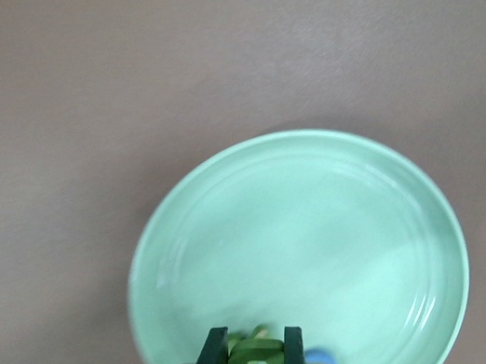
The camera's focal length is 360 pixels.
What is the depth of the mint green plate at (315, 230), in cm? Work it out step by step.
True size ≈ 19.0 cm
Edges: (138, 247), (467, 268)
Size in pixels = √((467 − 138)² + (268 − 247)²) = 330 px
Distance from the camera = focal length × true size / size in pixels = 360 × 19.0 / 330 = 20.7 cm
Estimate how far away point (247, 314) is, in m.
0.24
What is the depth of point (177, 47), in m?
0.20
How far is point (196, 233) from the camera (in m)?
0.22
